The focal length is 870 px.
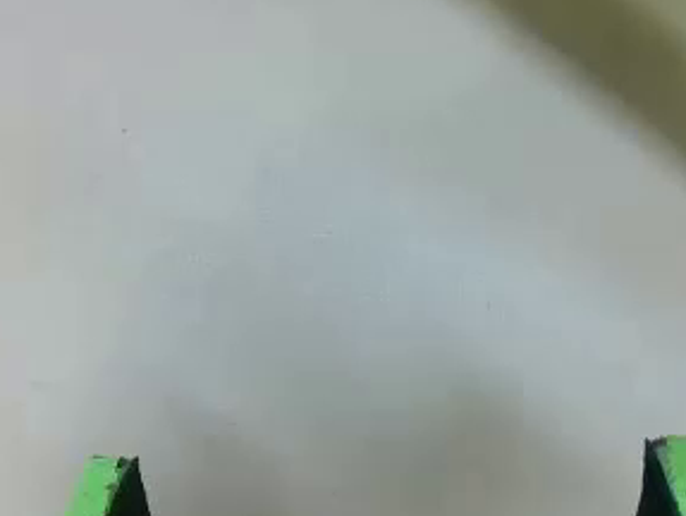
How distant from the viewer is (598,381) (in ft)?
0.831

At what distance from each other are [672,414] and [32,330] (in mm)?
196

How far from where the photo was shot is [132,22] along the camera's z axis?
249 millimetres

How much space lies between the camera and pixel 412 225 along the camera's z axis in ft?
0.826

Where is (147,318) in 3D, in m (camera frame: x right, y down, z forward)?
(-0.057, 0.018, 0.245)

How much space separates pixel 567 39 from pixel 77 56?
0.151 metres

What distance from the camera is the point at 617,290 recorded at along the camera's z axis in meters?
0.255

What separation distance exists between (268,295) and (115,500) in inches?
5.03

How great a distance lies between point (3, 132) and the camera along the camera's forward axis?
0.244m

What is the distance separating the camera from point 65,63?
0.247 meters

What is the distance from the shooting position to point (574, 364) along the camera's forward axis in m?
0.253

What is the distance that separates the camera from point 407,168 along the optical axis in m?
0.253

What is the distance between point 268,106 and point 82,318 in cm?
8.3

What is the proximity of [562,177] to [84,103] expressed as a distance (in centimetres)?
14.6

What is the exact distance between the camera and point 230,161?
0.816ft

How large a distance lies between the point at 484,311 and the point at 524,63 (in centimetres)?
7.7

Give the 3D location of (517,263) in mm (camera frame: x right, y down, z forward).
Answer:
(52, 2, 253)

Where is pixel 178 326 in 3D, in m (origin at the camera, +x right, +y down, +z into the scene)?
(-0.047, 0.020, 0.245)
